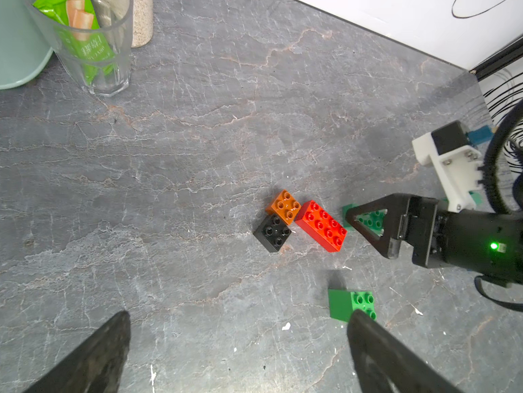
1. Q: how far are the fingertips from the orange brick at (285,207)?
Approximately 7.9 inches.
2. How much approach distance remains between the fingertips and the small green square brick at (346,301)?
Approximately 4.7 inches.
3. Say whether the arm needs to shift left or right to align with the small green square brick at (346,301).
Right.
